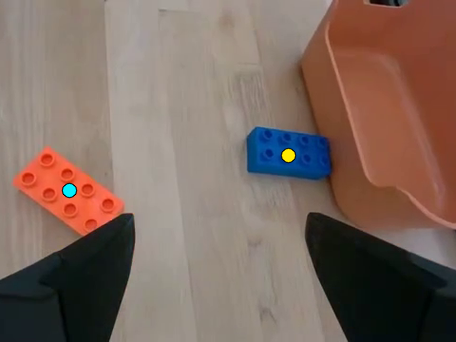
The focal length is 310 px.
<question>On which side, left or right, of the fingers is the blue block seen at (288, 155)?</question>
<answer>right</answer>
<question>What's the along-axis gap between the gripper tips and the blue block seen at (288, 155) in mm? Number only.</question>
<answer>130</answer>
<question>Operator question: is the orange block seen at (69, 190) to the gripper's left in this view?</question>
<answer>yes</answer>
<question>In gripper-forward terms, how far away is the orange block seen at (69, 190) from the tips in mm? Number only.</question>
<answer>77</answer>
